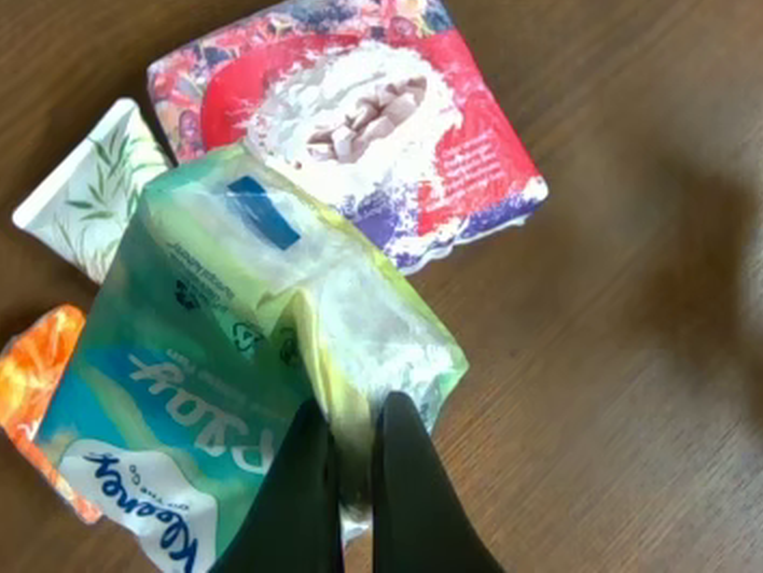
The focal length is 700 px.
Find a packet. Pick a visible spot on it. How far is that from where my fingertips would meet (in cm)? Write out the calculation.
Where the fingertips would meet: at (355, 433), depth ~ 9.5 cm
Packet: at (76, 207), depth ~ 30.2 cm
Forward = object depth - fingertip depth = 30.2 - 9.5 = 20.7 cm
Right of the fingertips ~ -12.3 cm
Down from the fingertips ~ -2.4 cm
Total distance = sqrt(forward**2 + right**2 + down**2) = sqrt(20.7**2 + (-12.3)**2 + (-2.4)**2) = 24.2 cm
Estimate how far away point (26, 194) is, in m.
0.324
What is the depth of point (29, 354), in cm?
29.2
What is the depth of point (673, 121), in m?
0.369
